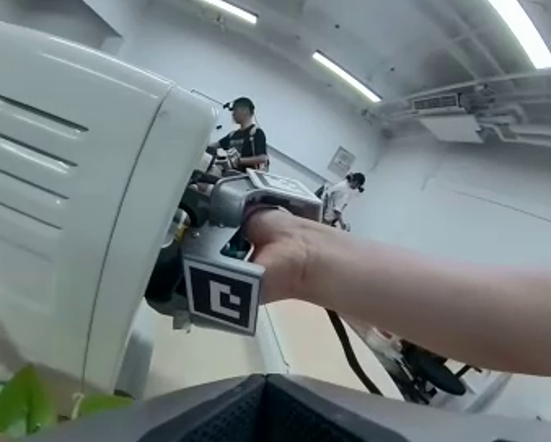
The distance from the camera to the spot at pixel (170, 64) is 404 centimetres.
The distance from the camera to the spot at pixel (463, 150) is 326 centimetres.
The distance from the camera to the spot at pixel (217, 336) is 35 centimetres.
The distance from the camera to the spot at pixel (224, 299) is 15 centimetres.
